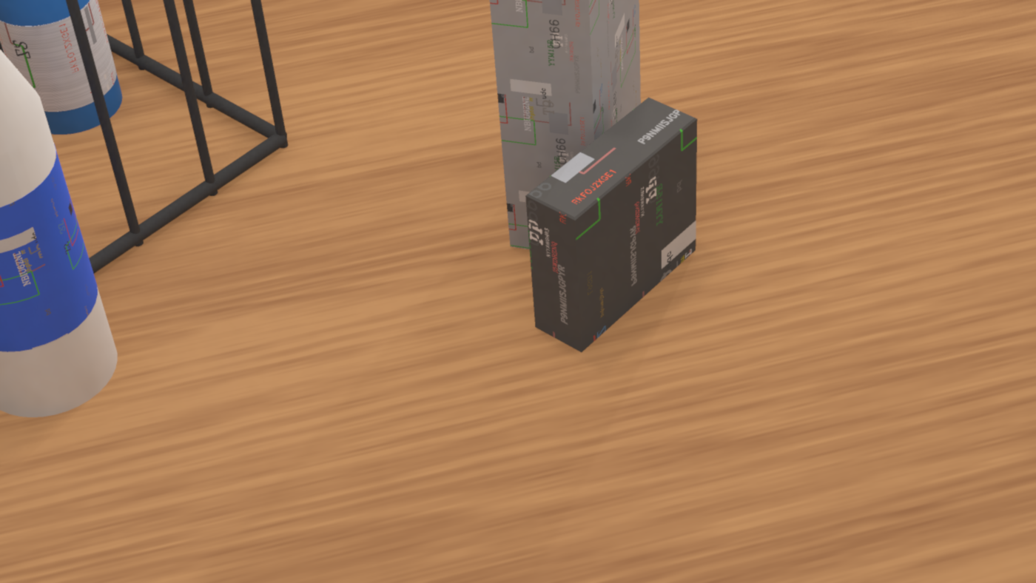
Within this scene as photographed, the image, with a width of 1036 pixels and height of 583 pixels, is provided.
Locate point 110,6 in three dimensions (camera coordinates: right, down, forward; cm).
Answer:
(-23.0, -16.1, 99.4)

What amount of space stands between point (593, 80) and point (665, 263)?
98 mm

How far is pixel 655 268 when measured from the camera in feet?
2.59

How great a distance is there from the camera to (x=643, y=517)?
0.70 m

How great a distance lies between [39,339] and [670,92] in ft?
1.15

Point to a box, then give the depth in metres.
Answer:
(613, 223), 0.741 metres

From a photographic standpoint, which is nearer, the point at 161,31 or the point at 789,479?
the point at 789,479

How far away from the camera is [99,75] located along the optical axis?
2.946ft

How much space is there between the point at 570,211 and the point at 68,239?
0.21 metres

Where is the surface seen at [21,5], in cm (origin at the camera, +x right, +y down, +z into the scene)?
(-24.2, -13.9, 85.5)

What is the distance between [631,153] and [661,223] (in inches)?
1.75

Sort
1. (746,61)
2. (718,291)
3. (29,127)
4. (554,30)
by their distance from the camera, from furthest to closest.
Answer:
(746,61) → (718,291) → (554,30) → (29,127)

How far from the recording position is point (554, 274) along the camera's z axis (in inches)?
29.42

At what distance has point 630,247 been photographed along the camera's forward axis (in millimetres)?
762

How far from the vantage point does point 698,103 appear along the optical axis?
0.90 meters

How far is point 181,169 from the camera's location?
0.88 metres

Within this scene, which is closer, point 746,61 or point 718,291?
point 718,291

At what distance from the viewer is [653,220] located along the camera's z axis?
2.518 feet
